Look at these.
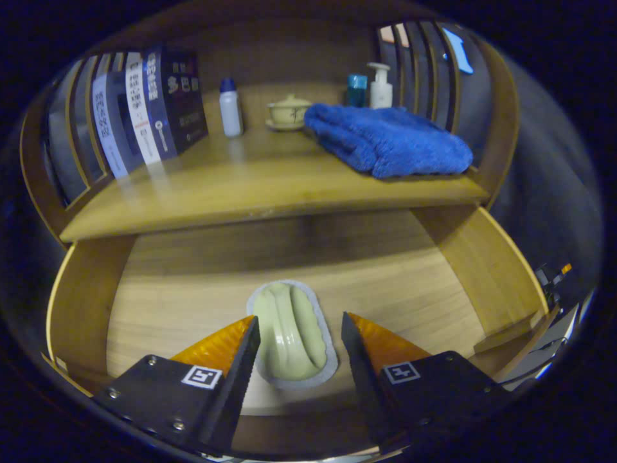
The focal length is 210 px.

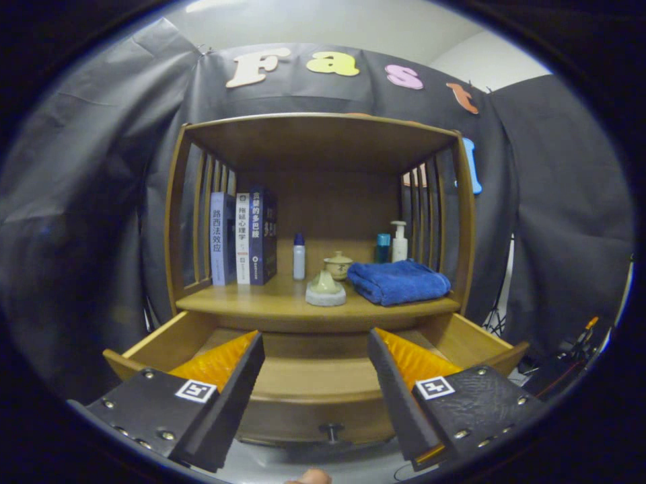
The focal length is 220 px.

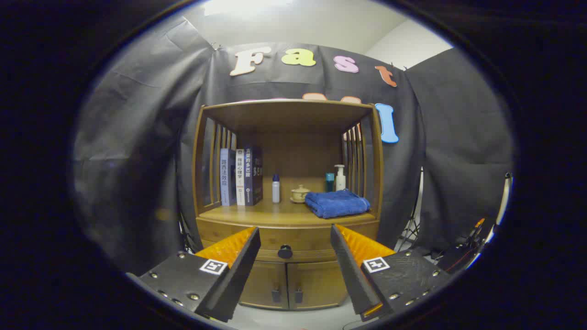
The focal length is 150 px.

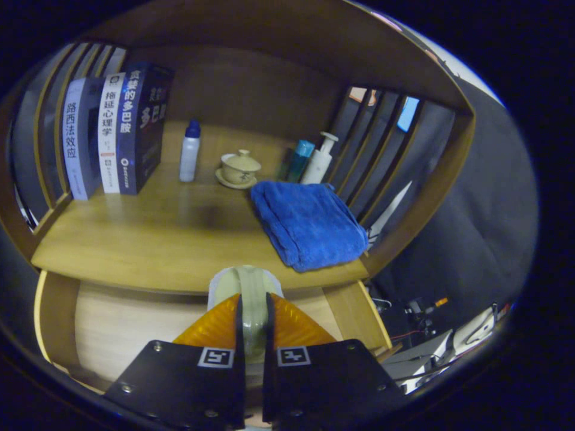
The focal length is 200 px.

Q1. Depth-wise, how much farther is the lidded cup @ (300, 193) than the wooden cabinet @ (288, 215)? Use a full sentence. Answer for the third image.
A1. The distance from the camera to the lidded cup @ (300, 193) exceeds that to the wooden cabinet @ (288, 215) by 6.3 inches.

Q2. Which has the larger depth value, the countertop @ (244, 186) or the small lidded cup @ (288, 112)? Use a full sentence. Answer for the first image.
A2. Comparing how far the countertop @ (244, 186) and the small lidded cup @ (288, 112) are from the camera, the farther is the small lidded cup.

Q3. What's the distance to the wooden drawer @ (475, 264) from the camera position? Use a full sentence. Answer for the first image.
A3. Along the camera's viewing axis, the wooden drawer @ (475, 264) is 7.8 inches out.

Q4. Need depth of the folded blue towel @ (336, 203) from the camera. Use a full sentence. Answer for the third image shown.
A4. By my estimate, the folded blue towel @ (336, 203) is 16.4 inches from the camera.

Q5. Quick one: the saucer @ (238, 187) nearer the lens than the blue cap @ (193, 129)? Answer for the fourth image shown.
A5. nope

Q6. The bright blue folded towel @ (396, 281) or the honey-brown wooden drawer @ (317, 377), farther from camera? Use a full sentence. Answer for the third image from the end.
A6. Of the bright blue folded towel @ (396, 281) and the honey-brown wooden drawer @ (317, 377), the camera is farther from the bright blue folded towel.

